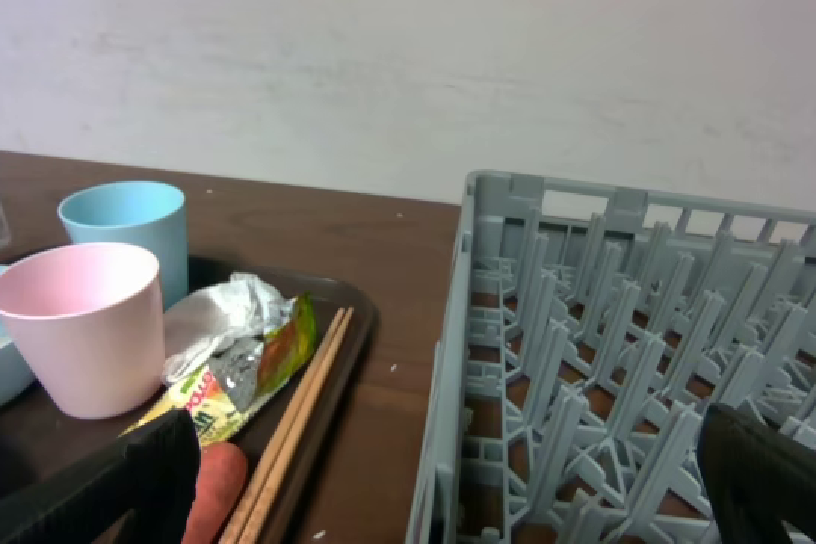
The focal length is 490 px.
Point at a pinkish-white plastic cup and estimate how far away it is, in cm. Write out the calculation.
Pixel: (73, 299)
Endpoints: (68, 247), (87, 418)
Apparent size = sqrt((87 - 68)^2 + (418 - 247)^2) = 172 px
Actual size ≈ 10.0 cm
Depth = focal length * actual size / apparent size = 490 * 10.0 / 172 = 28.5 cm
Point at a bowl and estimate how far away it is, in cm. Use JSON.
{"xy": [3, 377], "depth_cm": 27.6}
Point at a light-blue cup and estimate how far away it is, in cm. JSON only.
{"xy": [130, 212], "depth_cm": 36.0}
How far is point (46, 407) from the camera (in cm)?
28.5
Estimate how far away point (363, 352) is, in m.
0.36
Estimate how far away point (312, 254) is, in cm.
47.5
